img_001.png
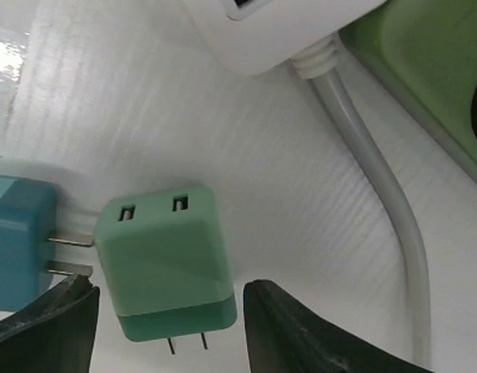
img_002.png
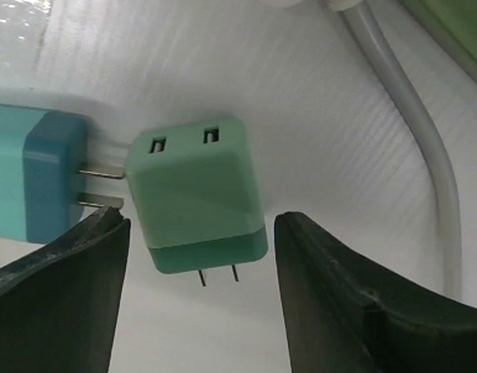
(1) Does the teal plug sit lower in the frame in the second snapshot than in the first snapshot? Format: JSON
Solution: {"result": "no"}
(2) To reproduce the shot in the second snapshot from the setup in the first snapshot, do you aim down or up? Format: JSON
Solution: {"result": "down"}
